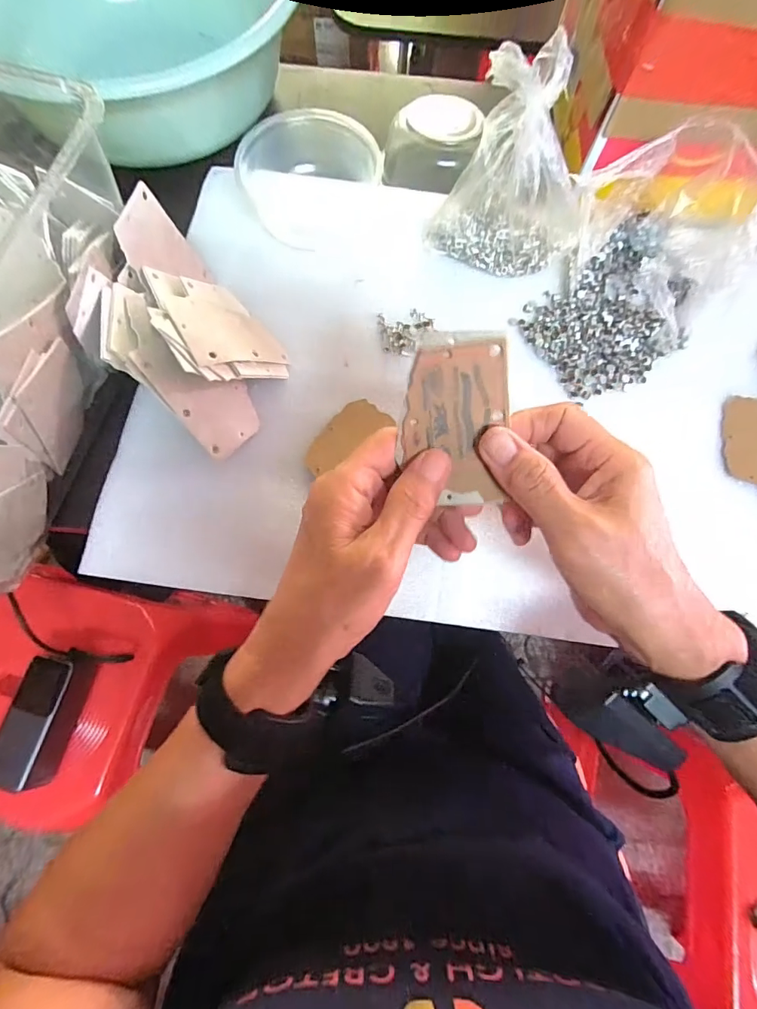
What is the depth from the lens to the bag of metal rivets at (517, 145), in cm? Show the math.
Edge pixels: (563, 28), (476, 269)
True span across the line of sight ≈ 19.3 cm
Span in the image = √((563 - 476)² + (269 - 28)²) = 256 px
Focal length ≈ 460 px
Distance from the camera = focal length · true span / span in the image = 460 · 19.3 / 256 = 34.7 cm
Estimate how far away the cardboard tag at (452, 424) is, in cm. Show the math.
Edge pixels: (458, 333), (447, 506)
True span across the line of sight ≈ 8.5 cm
Span in the image = √((458 - 447)² + (506 - 333)²) = 173 px
Distance from the camera = focal length · true span / span in the image = 460 · 8.5 / 173 = 22.6 cm
